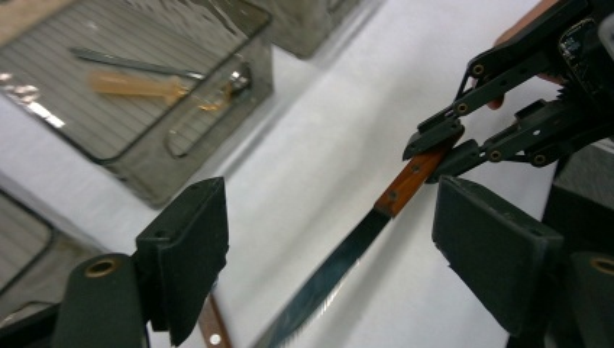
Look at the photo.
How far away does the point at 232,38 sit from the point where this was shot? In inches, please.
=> roughly 10.7 inches
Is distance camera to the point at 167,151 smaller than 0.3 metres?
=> yes
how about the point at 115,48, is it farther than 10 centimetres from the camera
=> yes
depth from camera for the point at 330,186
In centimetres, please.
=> roughly 25.0 centimetres
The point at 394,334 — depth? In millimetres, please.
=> roughly 204 millimetres
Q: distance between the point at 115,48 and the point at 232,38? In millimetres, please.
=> roughly 129 millimetres
